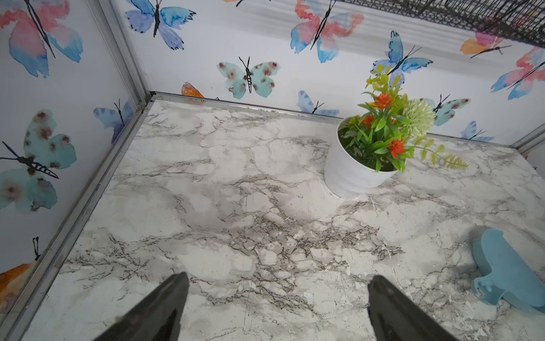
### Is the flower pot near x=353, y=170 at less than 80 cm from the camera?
Yes.

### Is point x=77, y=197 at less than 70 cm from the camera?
Yes.

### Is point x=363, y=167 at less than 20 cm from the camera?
No.

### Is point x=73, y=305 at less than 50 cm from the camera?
Yes.

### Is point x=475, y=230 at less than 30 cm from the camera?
No.

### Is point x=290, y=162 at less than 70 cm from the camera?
Yes.

